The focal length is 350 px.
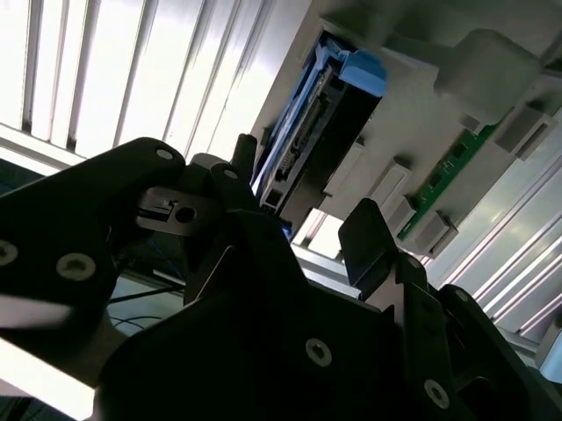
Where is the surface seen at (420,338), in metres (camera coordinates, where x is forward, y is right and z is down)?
(0.080, 0.032, 0.030)

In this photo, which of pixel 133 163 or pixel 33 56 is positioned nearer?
pixel 133 163

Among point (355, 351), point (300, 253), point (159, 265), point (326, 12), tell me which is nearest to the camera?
point (355, 351)

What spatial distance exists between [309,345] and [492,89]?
0.126 m

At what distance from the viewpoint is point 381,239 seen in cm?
12.7

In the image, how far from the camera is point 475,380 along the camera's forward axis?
0.312 feet

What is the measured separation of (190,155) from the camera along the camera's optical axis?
31.5 cm

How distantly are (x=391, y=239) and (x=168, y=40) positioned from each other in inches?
9.21

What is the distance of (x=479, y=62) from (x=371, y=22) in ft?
0.463

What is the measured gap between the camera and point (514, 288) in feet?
1.201

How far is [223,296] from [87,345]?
2.7 cm

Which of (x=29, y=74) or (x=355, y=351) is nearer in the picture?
(x=355, y=351)

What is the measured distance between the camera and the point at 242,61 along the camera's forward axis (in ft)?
0.889

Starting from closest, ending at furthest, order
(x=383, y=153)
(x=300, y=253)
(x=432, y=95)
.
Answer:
(x=432, y=95)
(x=383, y=153)
(x=300, y=253)

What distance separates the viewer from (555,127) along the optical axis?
280 mm

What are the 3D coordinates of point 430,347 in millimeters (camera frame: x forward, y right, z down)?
(79, 34, 32)

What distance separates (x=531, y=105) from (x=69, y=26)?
0.362 meters

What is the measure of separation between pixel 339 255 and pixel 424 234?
0.086 m

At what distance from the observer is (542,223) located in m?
0.324

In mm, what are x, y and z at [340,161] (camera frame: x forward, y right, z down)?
(144, 25, -19)

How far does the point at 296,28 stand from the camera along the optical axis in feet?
0.843

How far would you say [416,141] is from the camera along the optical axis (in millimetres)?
286
